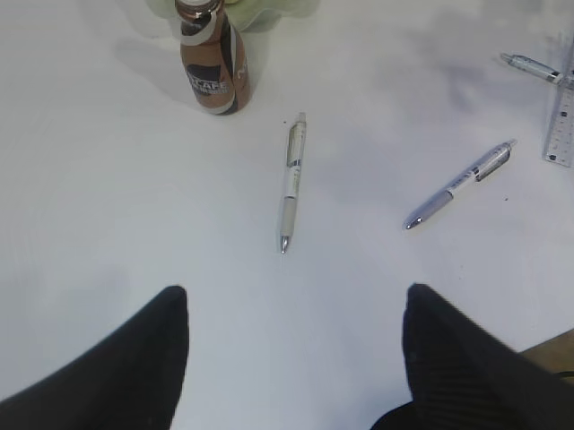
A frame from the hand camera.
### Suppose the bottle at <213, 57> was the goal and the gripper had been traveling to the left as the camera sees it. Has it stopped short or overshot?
stopped short

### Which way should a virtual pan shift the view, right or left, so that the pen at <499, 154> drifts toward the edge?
left

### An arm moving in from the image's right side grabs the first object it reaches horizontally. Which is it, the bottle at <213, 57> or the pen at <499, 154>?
the pen

